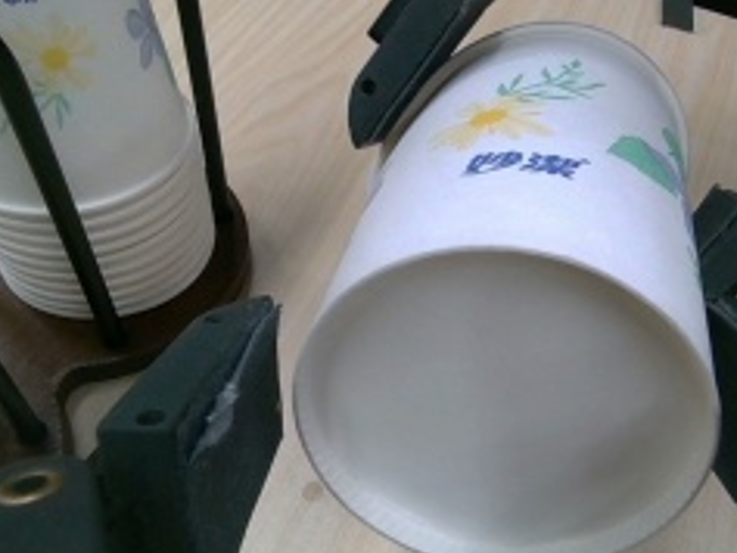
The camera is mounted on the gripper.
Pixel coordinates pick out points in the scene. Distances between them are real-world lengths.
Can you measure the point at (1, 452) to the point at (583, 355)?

7.4 inches

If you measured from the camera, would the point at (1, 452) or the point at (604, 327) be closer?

the point at (604, 327)

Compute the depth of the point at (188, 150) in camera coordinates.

8.6 inches

